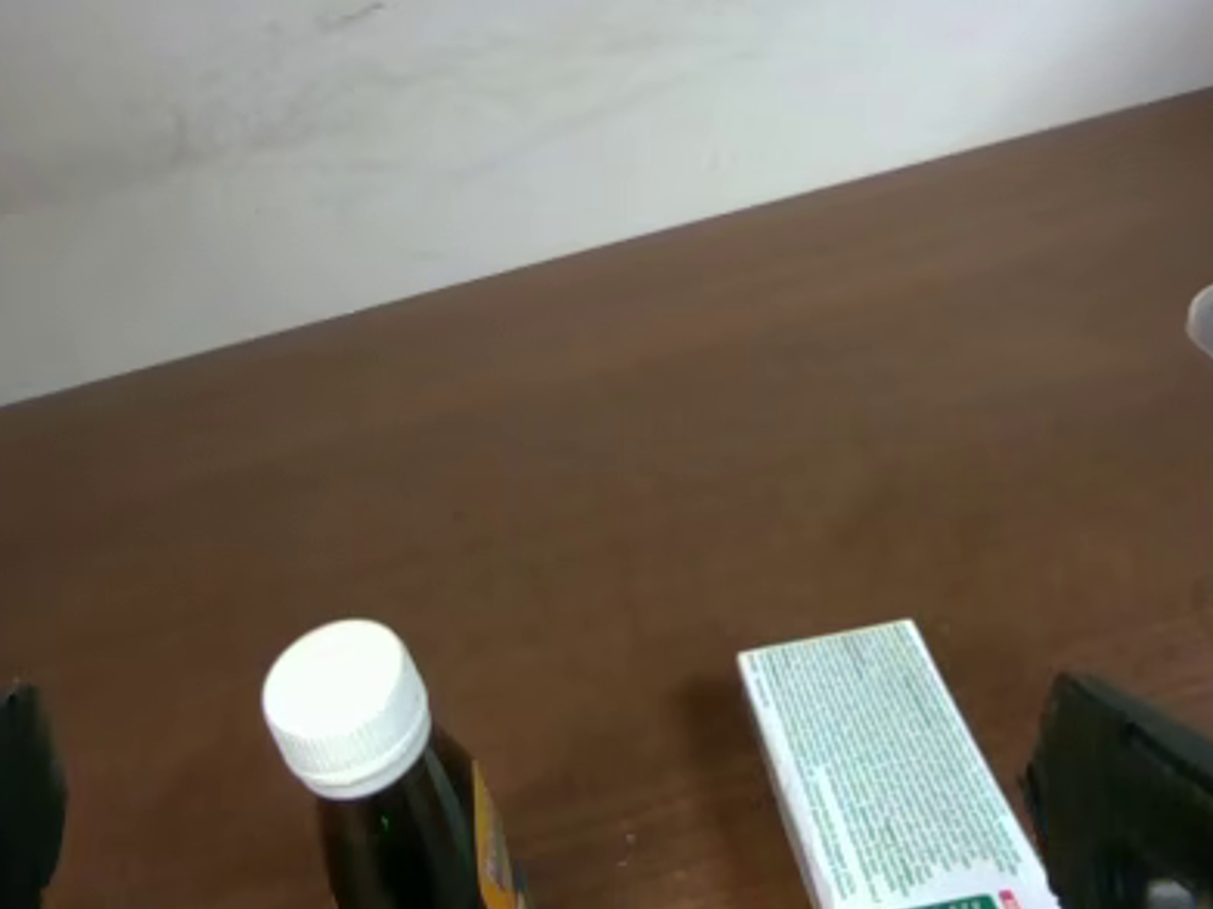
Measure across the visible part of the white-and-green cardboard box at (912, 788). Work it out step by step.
Actual size ≈ 5.1 cm
Endpoints: (790, 832), (986, 762)
Size in pixels = √((986 - 790)² + (832 - 762)²) = 208 px
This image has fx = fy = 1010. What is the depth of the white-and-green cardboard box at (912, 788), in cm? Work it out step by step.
Distance = focal length × actual size / size in pixels = 1010 × 5.1 / 208 = 24.8 cm
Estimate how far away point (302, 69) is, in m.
0.58
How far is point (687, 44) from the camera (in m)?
0.59
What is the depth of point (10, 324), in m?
0.63
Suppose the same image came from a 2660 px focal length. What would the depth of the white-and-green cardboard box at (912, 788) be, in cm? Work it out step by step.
Distance = focal length × actual size / size in pixels = 2660 × 5.1 / 208 = 65.2 cm
